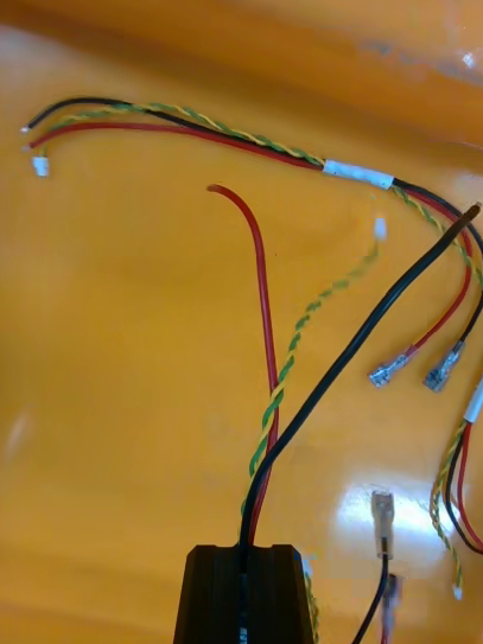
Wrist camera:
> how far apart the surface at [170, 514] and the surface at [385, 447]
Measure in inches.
4.0
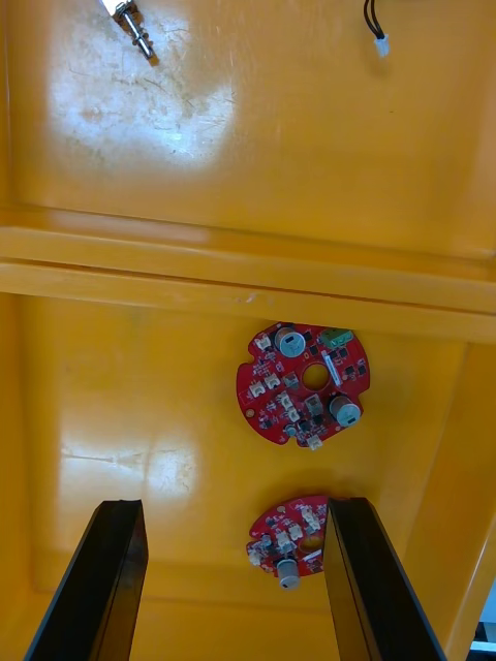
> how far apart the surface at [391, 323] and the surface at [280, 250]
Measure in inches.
2.6
